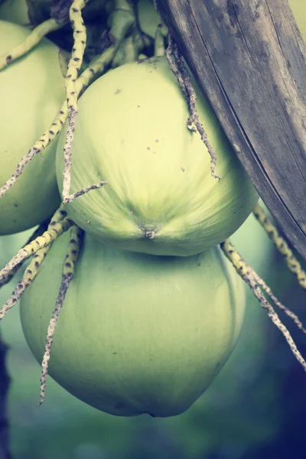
what's the real distance the coconut stem at x=60, y=301 to the green coconut at x=135, y=326
6.6 centimetres.
the green coconut at x=135, y=326 how wide
17.8 centimetres.
